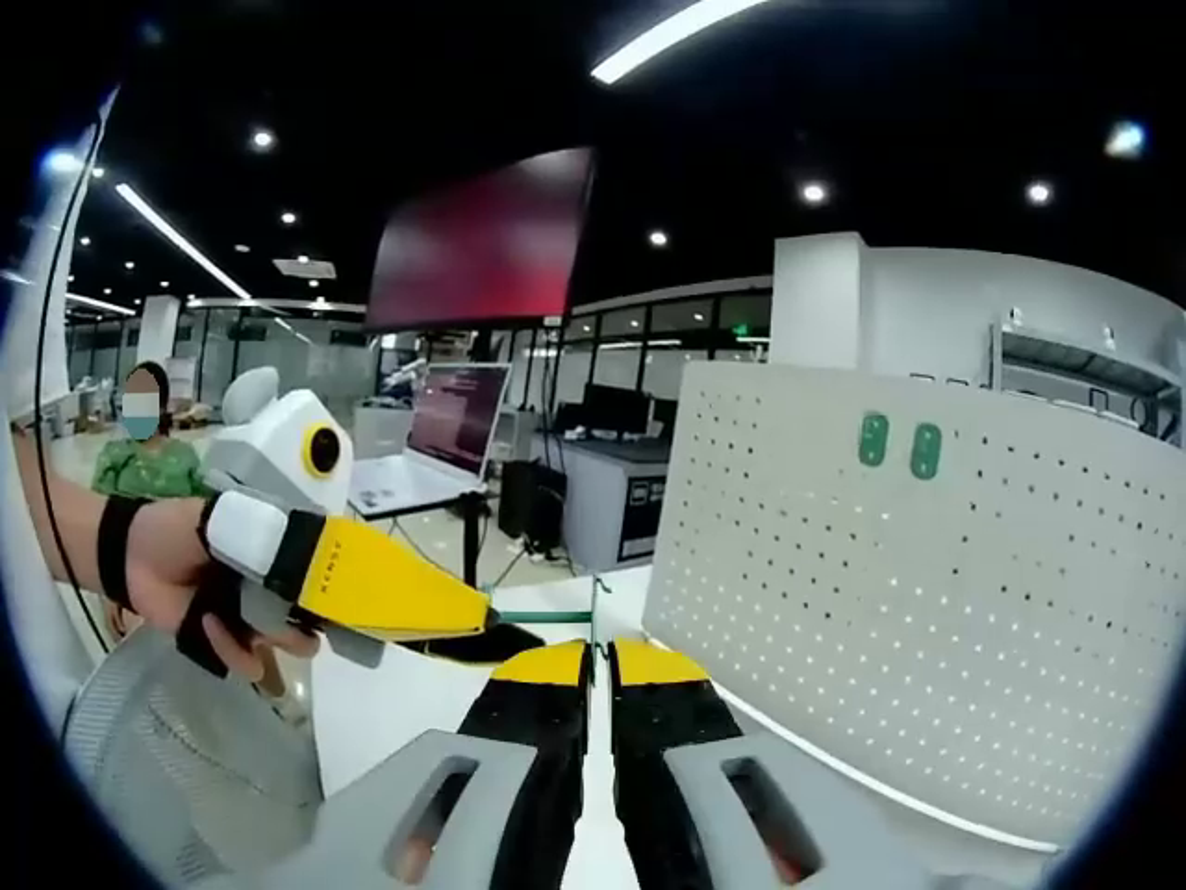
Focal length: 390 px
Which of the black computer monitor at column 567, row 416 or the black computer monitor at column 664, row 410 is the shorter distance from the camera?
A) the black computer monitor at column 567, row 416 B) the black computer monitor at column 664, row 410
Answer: A
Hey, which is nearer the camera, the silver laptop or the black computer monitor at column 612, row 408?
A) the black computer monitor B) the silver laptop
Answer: B
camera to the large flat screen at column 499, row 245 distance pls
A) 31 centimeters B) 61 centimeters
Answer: B
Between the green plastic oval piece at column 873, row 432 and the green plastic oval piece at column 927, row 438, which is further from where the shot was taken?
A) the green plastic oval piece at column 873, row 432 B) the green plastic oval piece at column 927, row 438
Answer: A
